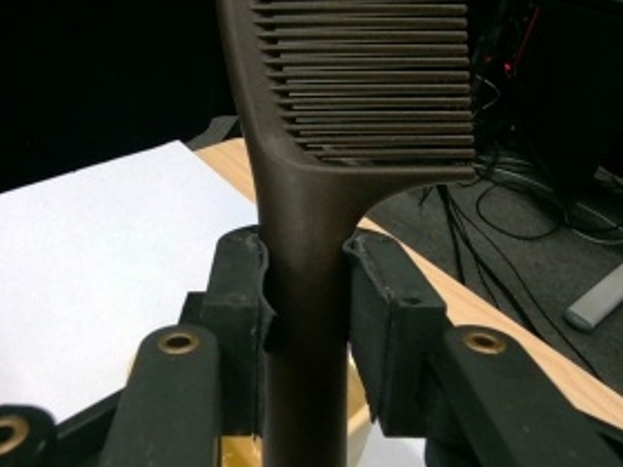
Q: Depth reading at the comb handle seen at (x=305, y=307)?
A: ~9.7 centimetres.
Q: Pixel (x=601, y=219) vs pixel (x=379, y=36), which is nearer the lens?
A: Pixel (x=379, y=36).
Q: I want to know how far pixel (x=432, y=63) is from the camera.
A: ~10.0 centimetres.
